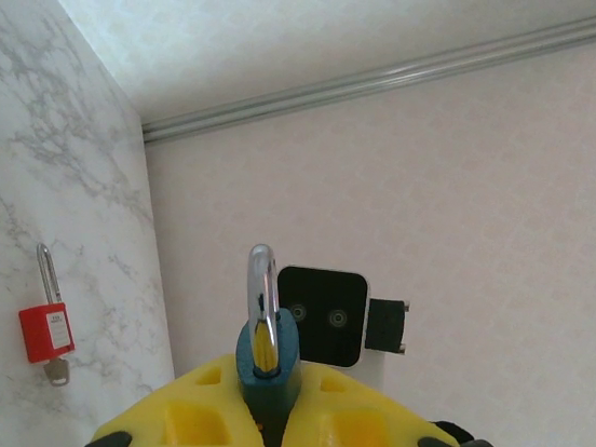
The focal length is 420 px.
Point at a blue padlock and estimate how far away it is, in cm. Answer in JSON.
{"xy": [267, 353], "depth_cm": 7.0}
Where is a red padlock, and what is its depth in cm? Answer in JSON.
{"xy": [46, 332], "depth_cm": 35.0}
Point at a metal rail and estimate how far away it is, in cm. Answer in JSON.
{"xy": [591, 29], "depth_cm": 80.8}
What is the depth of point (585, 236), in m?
0.748
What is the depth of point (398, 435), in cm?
6.4
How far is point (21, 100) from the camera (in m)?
0.420
